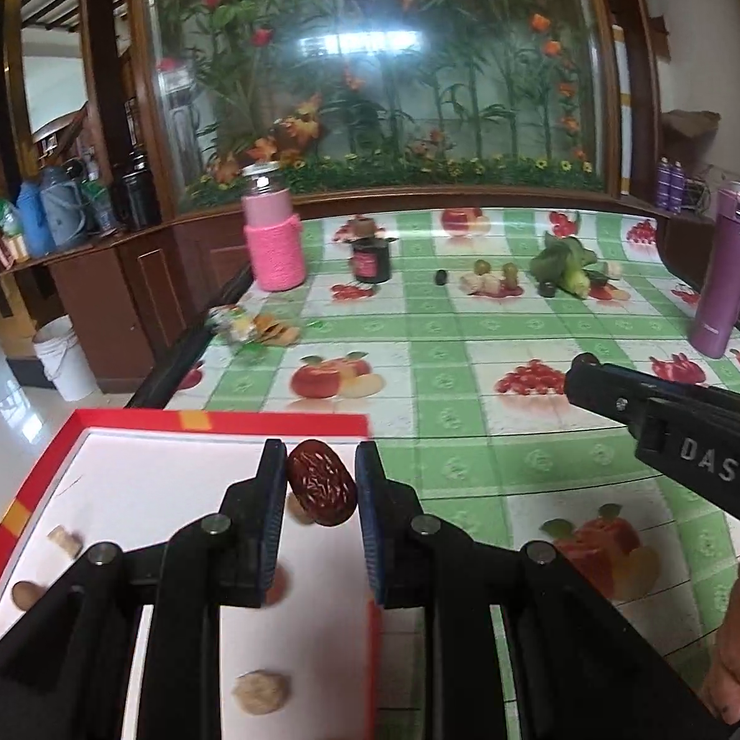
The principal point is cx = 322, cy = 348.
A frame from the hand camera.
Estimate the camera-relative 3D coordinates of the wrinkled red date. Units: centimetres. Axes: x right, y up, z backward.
(0.1, -4.2, -11.5)
